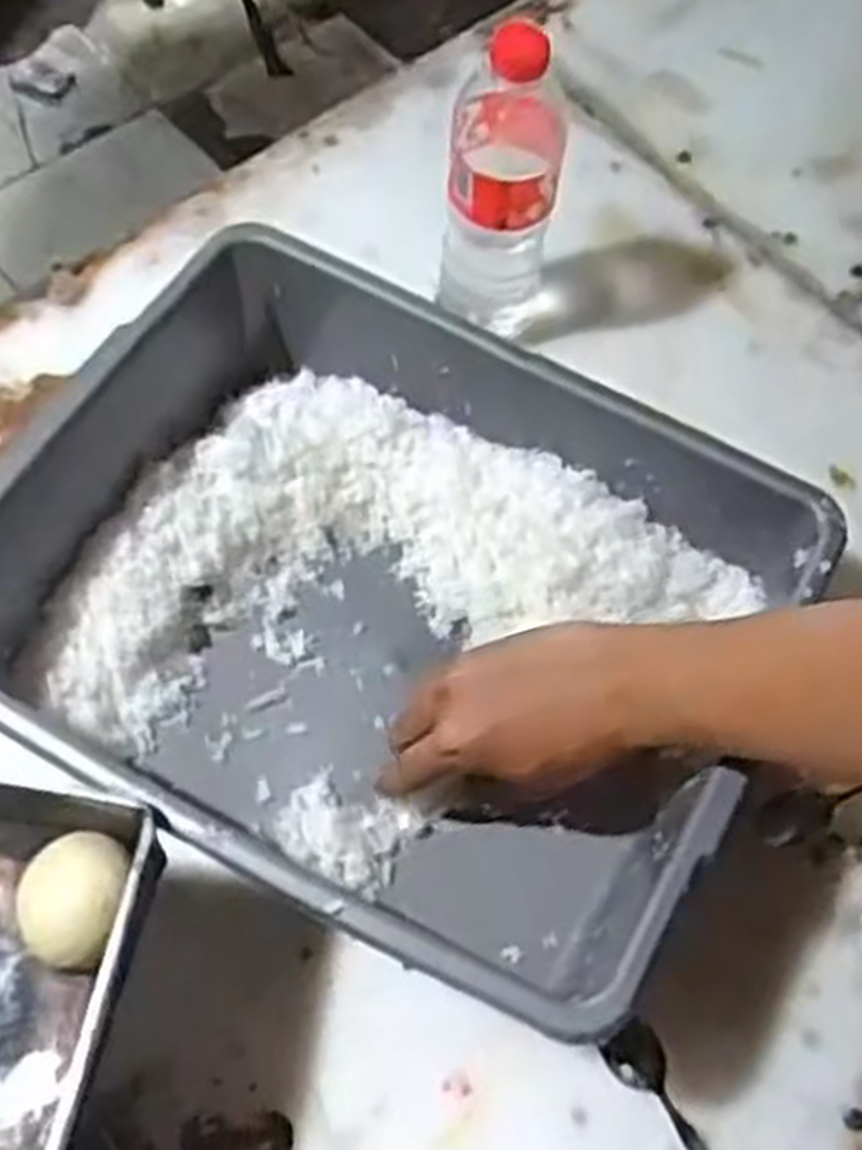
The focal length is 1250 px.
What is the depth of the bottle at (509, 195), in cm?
74.6
